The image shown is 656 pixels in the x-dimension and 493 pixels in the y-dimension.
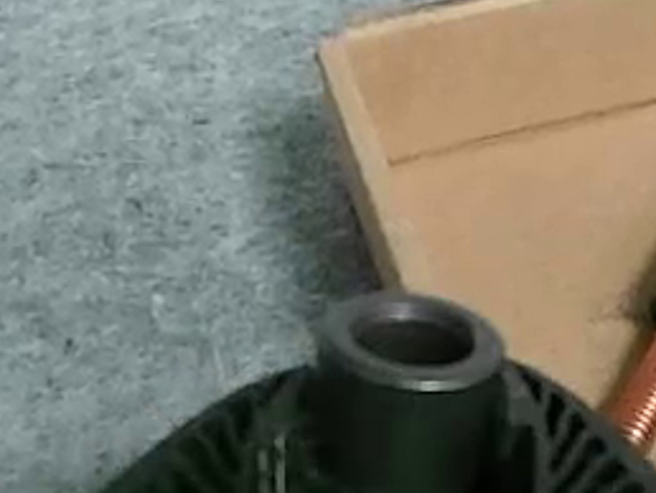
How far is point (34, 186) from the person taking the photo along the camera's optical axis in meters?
0.28

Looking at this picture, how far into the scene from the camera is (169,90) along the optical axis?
299 mm

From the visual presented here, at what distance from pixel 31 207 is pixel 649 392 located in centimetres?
14.7

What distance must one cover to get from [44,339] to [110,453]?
0.110 feet

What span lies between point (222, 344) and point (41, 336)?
0.04 meters

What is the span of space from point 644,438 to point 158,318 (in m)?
0.10

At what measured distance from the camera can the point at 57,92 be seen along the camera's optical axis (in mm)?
302

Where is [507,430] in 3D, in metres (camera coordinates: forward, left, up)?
(0.116, -0.018, -0.019)

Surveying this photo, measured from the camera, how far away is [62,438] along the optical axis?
9.03 inches

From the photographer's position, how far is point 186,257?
258mm

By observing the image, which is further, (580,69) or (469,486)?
(580,69)

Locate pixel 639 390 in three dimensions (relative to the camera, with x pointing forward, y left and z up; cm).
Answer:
(21.1, -5.8, -2.7)

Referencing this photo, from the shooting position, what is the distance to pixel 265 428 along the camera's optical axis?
0.11m

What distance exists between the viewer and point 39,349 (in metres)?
0.24

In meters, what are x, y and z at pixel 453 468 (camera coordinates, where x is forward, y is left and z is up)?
(0.110, -0.012, -0.021)

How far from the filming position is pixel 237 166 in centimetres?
27.8

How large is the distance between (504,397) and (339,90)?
12.4 cm

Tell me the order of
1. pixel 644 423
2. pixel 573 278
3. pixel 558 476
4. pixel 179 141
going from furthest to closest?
pixel 179 141, pixel 573 278, pixel 644 423, pixel 558 476

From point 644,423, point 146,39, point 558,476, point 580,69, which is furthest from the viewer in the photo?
point 146,39

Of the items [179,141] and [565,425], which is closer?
[565,425]

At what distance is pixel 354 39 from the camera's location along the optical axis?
24.3 centimetres

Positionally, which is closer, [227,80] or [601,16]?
[601,16]

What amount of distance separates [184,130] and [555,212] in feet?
0.31
